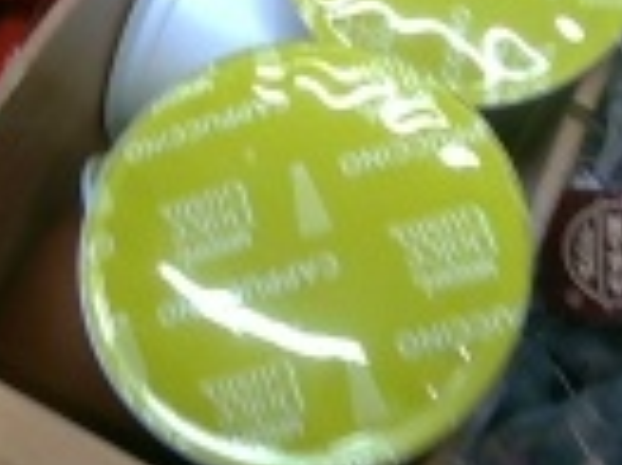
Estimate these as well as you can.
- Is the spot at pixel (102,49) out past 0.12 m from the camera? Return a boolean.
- True
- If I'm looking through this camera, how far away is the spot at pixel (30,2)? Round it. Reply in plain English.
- The camera is separated from the spot at pixel (30,2) by 0.16 m.
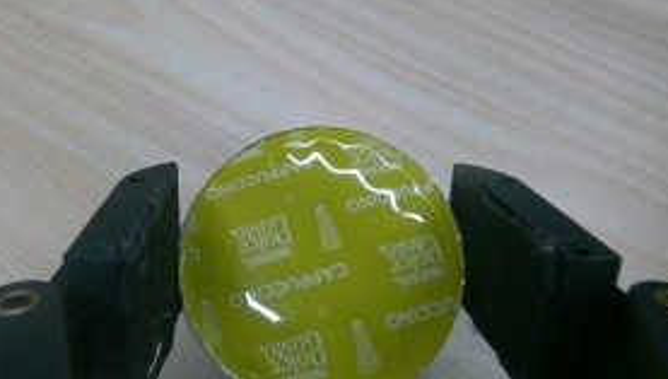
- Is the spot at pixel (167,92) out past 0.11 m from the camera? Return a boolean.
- True
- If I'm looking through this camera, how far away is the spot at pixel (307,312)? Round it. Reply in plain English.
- The camera is separated from the spot at pixel (307,312) by 0.08 m.
